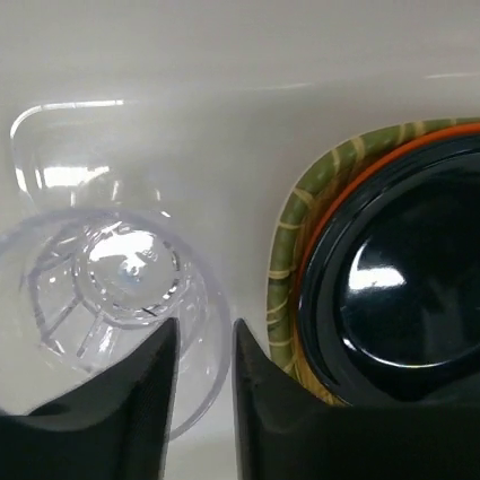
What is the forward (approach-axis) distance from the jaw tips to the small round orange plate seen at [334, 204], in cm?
6.1 cm

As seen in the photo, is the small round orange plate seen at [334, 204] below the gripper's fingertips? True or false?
false

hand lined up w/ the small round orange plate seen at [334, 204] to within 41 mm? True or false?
false

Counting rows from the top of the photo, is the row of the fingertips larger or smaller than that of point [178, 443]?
smaller

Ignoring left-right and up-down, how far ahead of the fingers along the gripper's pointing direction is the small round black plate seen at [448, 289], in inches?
2.0 in

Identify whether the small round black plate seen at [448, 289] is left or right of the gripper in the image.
right

